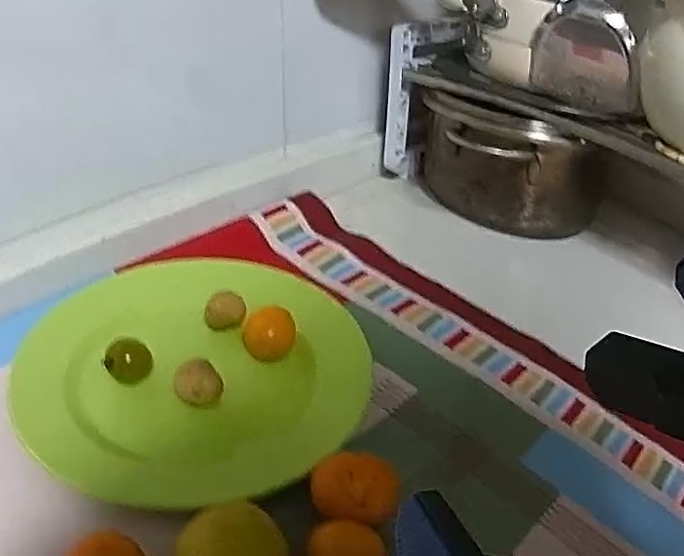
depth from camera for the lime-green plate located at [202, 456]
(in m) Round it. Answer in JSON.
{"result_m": 0.30}
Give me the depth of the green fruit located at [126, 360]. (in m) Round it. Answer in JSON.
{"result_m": 0.33}
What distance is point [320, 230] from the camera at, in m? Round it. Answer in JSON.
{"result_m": 0.52}
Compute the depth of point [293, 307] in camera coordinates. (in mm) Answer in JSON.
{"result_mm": 407}
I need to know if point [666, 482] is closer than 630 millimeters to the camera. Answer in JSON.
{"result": true}
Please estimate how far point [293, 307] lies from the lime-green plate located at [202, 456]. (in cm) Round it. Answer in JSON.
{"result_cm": 13}
